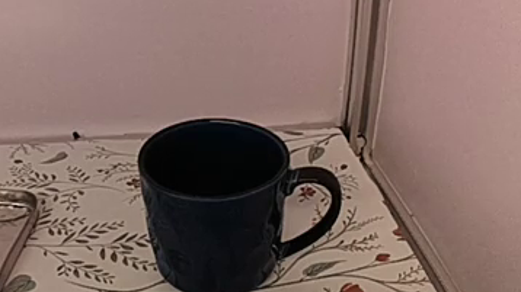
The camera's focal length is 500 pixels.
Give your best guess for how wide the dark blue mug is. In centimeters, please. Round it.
About 11 centimetres

